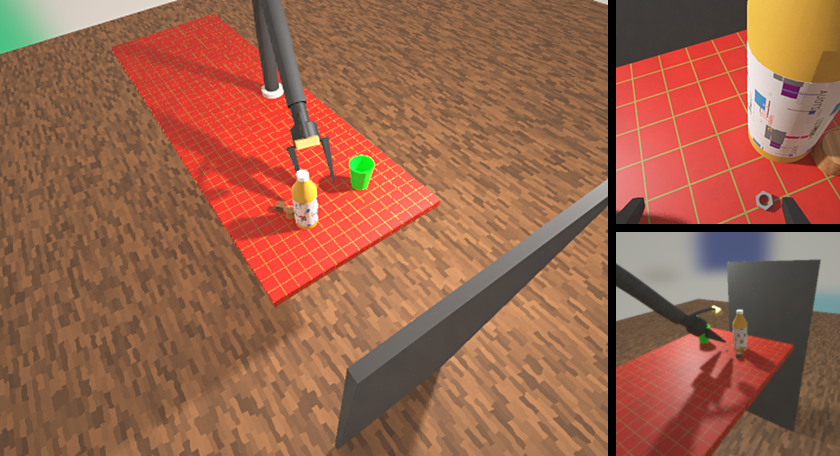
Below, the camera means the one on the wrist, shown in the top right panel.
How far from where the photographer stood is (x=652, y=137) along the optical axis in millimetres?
216

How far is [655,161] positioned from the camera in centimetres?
20.1

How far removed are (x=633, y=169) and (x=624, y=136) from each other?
0.135ft

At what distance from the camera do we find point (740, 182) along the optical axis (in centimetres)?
18.2

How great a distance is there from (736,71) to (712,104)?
0.184 feet

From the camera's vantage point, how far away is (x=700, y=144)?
0.21 metres

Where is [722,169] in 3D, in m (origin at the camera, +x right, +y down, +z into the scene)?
(-0.005, 0.054, 0.190)

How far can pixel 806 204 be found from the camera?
16.7 centimetres

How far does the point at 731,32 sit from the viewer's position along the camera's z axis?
0.65 metres

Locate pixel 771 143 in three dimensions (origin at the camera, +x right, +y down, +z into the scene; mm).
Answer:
(35, 26, 162)

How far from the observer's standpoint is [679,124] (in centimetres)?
22.1

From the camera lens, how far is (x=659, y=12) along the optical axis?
528mm

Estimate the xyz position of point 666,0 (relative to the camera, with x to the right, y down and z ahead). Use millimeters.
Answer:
(-155, -282, 511)

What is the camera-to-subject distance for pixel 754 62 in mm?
108
